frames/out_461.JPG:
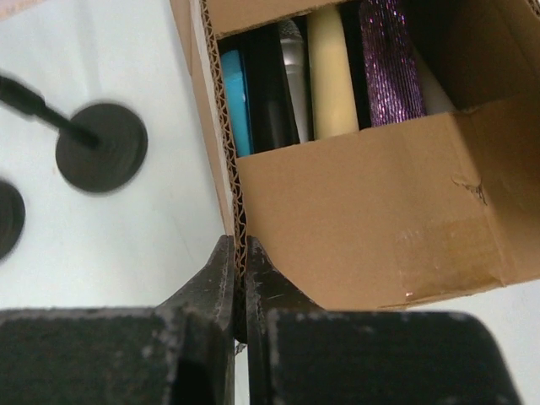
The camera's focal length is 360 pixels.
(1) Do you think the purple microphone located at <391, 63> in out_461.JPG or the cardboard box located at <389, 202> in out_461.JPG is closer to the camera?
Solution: The cardboard box.
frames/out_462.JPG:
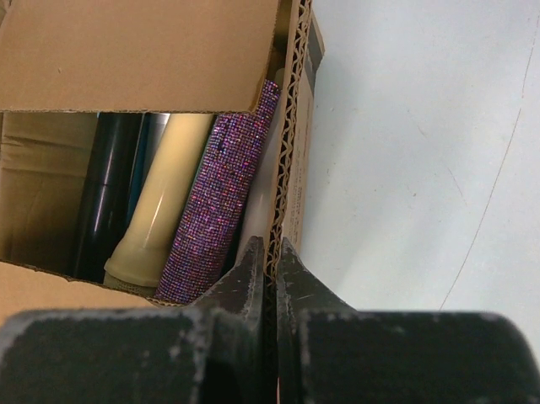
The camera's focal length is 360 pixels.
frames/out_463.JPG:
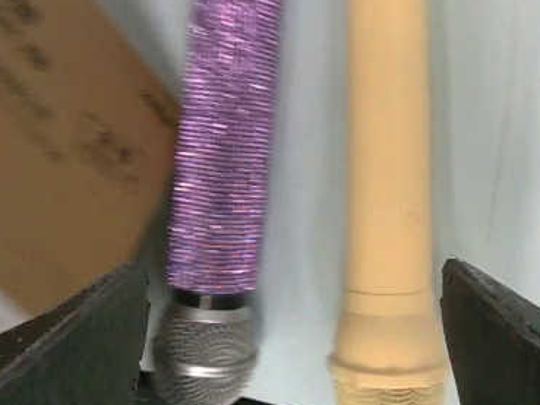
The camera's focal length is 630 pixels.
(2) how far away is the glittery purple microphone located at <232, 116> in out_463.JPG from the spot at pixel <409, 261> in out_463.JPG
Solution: 9.6 cm.
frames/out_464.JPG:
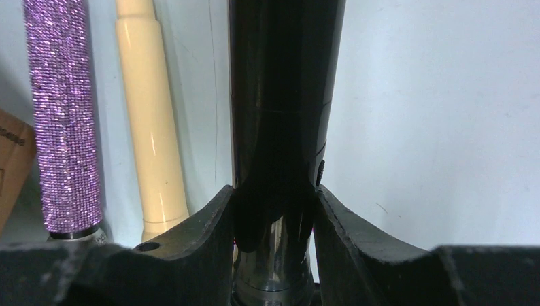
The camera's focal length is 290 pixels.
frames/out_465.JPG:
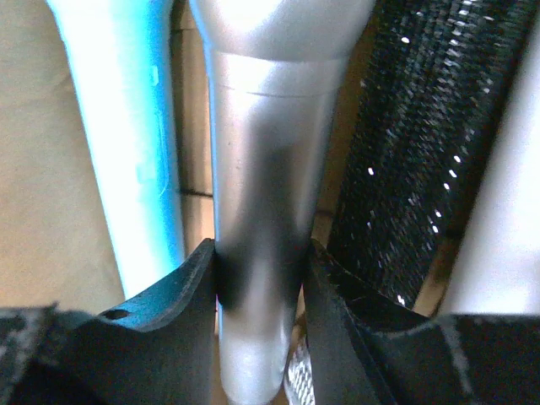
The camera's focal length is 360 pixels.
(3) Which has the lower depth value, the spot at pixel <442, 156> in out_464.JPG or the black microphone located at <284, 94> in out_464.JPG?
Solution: The black microphone located at <284, 94> in out_464.JPG.
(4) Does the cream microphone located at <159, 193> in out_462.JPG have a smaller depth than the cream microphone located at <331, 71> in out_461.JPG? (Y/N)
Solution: N.
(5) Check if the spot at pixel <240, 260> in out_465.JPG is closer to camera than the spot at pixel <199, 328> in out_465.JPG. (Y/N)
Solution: N.
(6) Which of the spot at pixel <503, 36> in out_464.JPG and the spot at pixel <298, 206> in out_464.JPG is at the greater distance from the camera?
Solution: The spot at pixel <503, 36> in out_464.JPG.
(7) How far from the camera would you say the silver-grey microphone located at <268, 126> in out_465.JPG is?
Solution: 9.0 cm.
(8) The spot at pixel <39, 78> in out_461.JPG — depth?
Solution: 44.1 cm.
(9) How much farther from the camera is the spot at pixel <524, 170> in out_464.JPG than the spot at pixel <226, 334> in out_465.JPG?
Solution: 8.9 cm.
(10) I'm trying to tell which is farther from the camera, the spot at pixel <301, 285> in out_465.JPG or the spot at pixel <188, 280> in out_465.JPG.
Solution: The spot at pixel <301, 285> in out_465.JPG.
